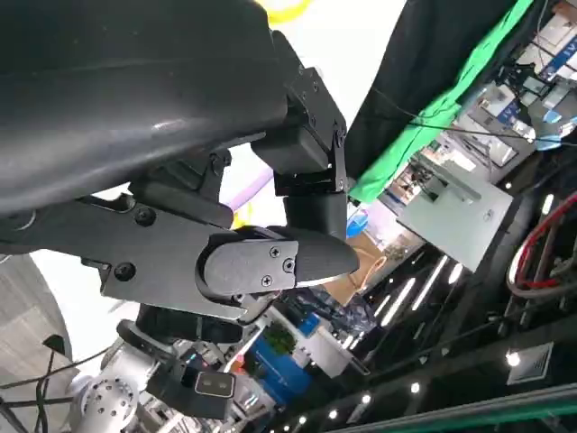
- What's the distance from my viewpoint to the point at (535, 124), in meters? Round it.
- 1.28m, roughly.
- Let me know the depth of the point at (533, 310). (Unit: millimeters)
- 3350mm or so.
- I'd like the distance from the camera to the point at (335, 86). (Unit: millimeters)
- Its depth is about 495mm.
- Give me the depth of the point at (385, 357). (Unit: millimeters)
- It's about 4953mm away.
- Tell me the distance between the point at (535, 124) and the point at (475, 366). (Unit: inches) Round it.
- approx 104in
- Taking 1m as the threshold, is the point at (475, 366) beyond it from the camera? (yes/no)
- yes
